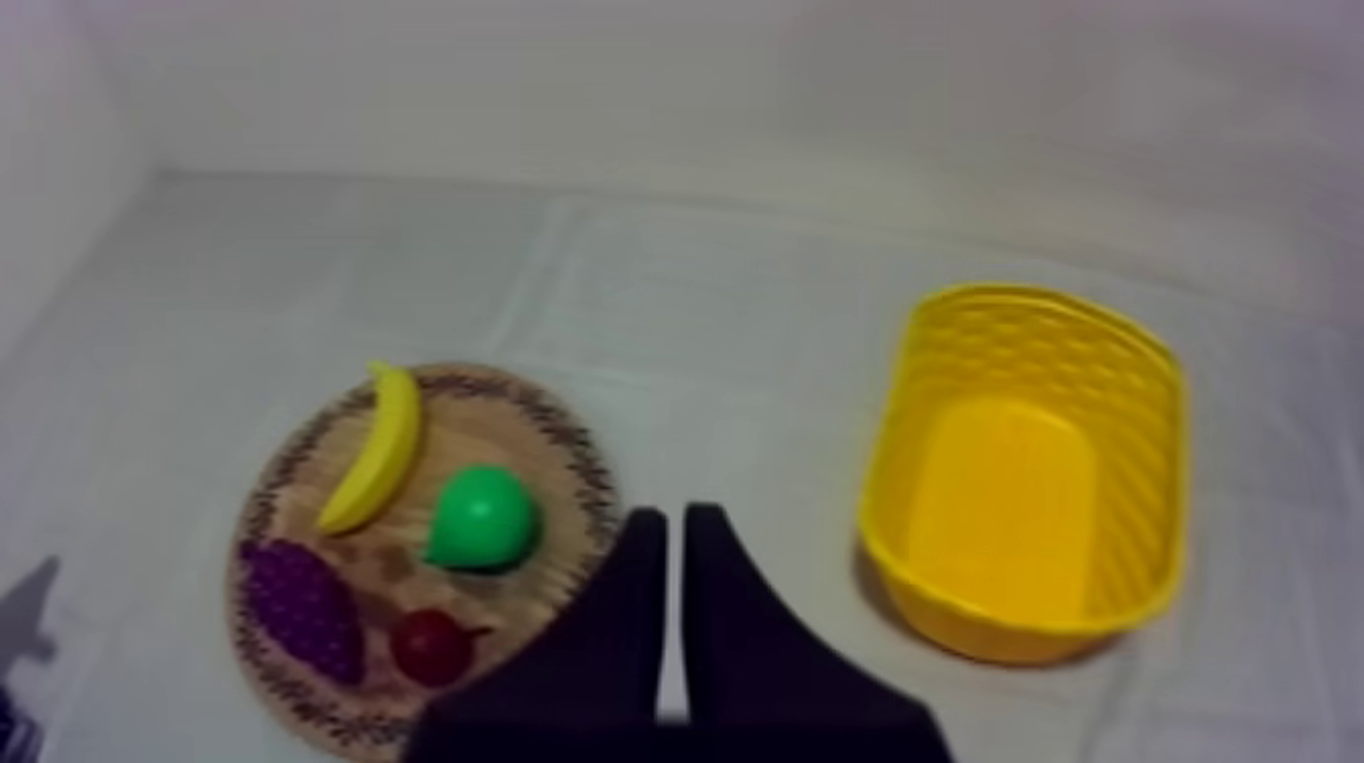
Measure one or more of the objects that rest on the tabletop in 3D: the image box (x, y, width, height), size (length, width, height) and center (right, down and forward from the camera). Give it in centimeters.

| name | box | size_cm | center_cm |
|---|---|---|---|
| yellow plastic basket | [859, 284, 326, 382] | [22.3, 18.3, 10.6] | [20.3, 5.9, 43.5] |

